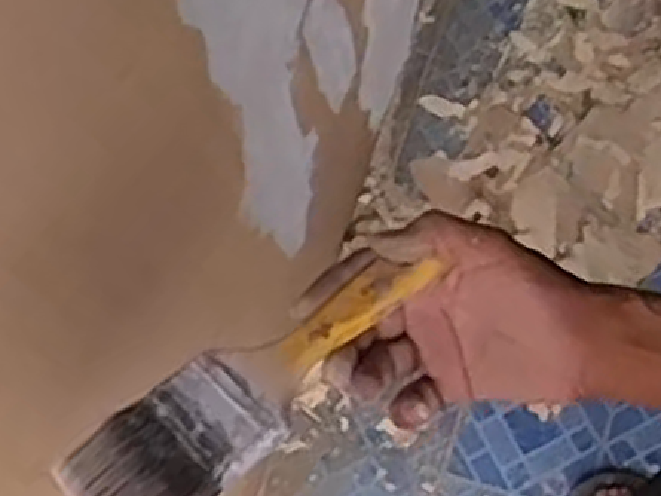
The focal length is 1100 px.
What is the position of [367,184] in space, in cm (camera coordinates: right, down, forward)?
(5.6, -9.5, 165.4)

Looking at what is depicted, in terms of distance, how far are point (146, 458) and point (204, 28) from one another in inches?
19.83

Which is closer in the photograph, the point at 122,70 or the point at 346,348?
the point at 346,348

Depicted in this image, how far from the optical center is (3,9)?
639 mm

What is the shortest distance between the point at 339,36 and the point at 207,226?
366 mm

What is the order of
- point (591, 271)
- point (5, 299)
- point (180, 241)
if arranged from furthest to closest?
point (591, 271) → point (180, 241) → point (5, 299)

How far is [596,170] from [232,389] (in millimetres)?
1197

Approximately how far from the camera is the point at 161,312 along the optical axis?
981 millimetres

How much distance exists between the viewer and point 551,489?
1.49m

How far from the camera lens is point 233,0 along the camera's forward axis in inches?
37.47

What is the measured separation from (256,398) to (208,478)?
4.2cm

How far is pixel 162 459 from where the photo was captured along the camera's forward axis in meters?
0.48

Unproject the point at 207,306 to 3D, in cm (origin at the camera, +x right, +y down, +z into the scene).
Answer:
(-11.8, 5.7, 108.6)

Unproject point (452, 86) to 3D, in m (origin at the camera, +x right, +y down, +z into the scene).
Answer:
(0.188, -0.249, 1.688)

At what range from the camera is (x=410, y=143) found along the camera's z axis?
1.67 metres

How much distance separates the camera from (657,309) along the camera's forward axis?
1.633 feet

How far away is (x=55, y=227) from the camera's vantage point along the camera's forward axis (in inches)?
29.52

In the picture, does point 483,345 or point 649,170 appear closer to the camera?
point 483,345

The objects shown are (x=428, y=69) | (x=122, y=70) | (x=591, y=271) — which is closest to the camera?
(x=122, y=70)

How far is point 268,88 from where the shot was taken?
43.39 inches

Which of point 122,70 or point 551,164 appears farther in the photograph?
point 551,164

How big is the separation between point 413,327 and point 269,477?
1.01 metres

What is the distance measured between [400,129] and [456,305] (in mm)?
1162
